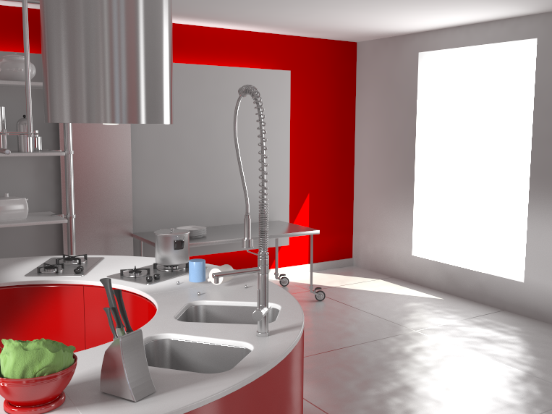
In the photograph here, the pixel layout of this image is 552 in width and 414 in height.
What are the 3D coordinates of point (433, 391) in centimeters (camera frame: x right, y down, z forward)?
(99, 116, 400)

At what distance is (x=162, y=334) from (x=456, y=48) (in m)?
4.74

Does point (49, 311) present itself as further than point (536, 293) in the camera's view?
No

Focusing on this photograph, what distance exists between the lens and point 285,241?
264 inches

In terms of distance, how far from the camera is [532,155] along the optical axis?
17.8ft

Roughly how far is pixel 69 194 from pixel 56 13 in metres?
2.33

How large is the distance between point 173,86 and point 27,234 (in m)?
1.80

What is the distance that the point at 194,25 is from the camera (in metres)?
6.24

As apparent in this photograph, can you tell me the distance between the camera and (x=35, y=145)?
4.99 metres

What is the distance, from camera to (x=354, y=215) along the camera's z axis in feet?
24.7

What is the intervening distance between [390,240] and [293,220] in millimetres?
1091

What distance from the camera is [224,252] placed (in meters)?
6.69

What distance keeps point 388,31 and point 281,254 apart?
261cm

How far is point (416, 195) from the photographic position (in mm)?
6678

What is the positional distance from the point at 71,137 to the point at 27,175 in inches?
21.1

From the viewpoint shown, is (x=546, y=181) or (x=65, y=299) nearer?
(x=65, y=299)

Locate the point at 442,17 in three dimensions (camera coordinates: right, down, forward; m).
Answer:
(1.45, -1.65, 5.52)

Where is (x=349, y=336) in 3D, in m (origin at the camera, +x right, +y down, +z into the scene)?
(0.58, 1.02, 5.05)

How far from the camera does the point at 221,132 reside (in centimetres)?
618

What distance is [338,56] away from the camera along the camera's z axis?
7.18 m

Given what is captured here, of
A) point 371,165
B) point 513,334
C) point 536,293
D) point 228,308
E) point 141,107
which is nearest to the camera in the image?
point 228,308

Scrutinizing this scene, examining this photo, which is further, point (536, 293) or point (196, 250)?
point (196, 250)

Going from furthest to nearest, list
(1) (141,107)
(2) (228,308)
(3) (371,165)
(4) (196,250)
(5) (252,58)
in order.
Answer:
1. (3) (371,165)
2. (5) (252,58)
3. (4) (196,250)
4. (1) (141,107)
5. (2) (228,308)
